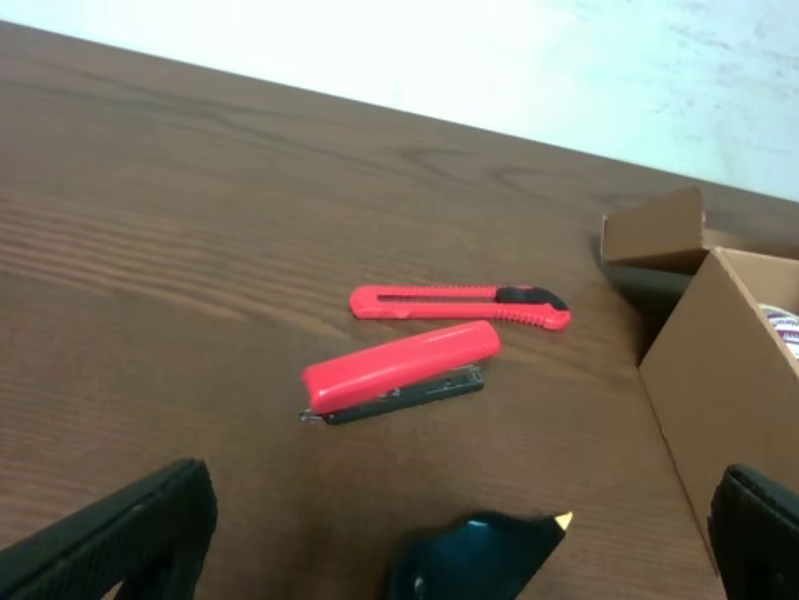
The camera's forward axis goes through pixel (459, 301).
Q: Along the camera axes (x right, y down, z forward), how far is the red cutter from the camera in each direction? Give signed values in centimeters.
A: -0.2, 0.0, 36.0
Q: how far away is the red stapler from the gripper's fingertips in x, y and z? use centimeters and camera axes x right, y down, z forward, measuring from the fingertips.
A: -2.8, -0.3, 17.5
